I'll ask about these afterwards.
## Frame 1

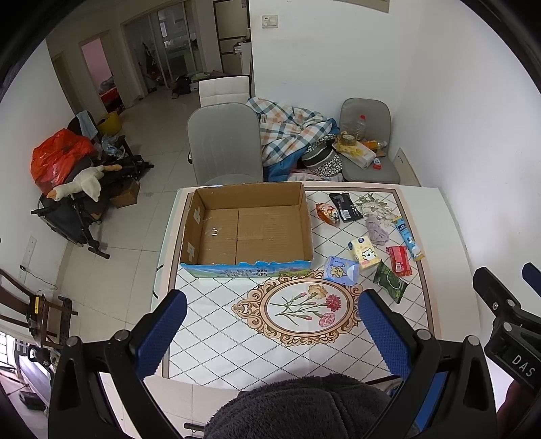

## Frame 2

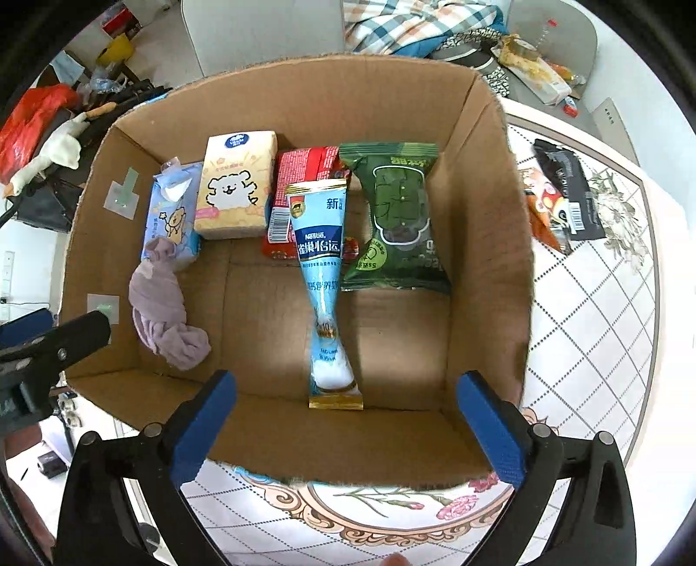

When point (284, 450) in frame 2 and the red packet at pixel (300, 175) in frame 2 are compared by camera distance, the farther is the red packet at pixel (300, 175) in frame 2.
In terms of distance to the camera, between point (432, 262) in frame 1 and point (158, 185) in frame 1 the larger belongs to point (158, 185) in frame 1.
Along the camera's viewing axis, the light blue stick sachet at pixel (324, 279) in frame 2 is 17.2 centimeters out.
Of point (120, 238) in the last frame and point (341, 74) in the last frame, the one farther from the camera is point (120, 238) in the last frame.
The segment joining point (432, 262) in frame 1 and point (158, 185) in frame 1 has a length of 209.2 centimeters.
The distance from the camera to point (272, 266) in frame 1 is 47.1 centimeters.
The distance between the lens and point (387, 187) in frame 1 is 72.3 centimeters.
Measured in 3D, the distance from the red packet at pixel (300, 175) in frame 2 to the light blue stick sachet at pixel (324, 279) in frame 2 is 9.3 centimeters.
